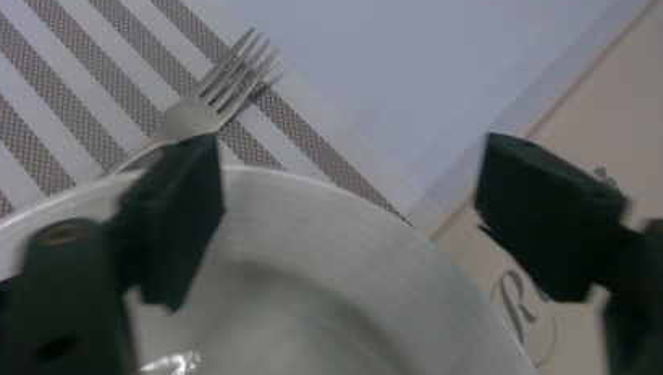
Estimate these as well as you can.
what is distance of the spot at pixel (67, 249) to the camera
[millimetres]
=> About 64 mm from the camera.
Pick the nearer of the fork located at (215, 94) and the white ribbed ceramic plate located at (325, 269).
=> The white ribbed ceramic plate, by the look of it.
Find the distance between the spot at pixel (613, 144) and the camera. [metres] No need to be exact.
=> Close to 0.17 m.
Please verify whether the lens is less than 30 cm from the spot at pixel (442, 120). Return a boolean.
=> True
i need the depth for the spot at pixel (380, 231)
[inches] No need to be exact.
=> Close to 5 in.
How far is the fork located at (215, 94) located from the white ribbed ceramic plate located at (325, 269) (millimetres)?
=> About 99 mm.
